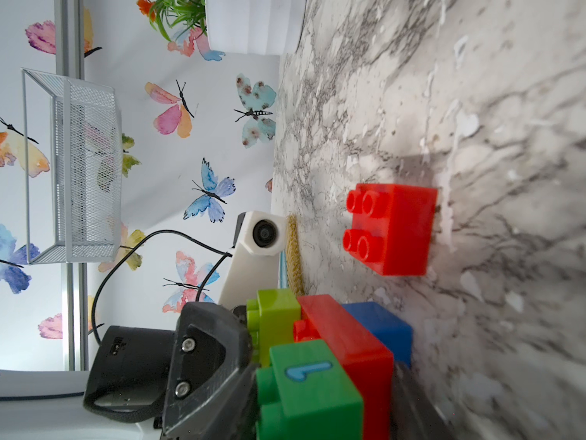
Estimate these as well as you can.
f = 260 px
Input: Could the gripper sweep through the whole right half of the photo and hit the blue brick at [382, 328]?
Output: yes
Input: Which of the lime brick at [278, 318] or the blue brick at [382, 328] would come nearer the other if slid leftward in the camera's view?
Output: the blue brick
